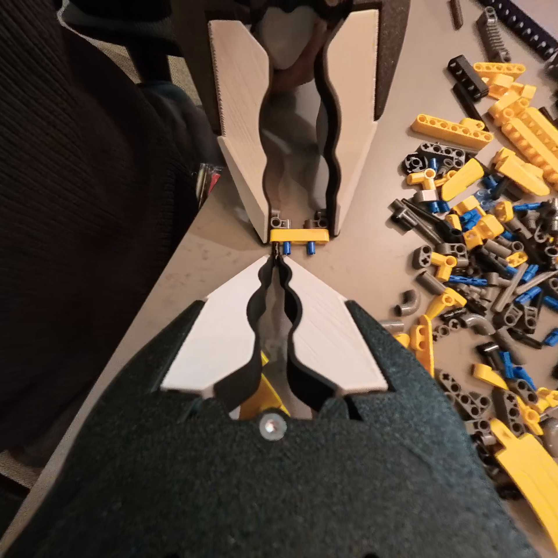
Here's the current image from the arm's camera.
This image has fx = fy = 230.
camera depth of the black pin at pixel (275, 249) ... 15.5 centimeters
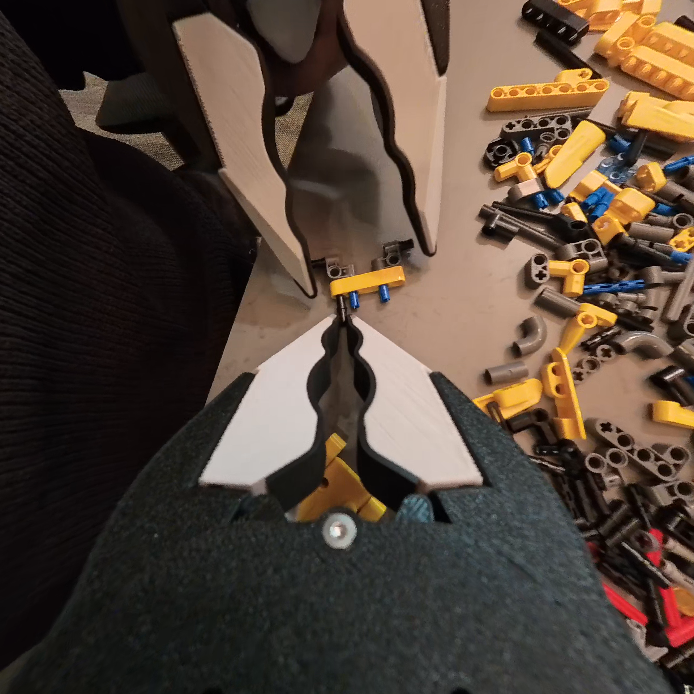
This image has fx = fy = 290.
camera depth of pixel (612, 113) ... 15.3 centimeters
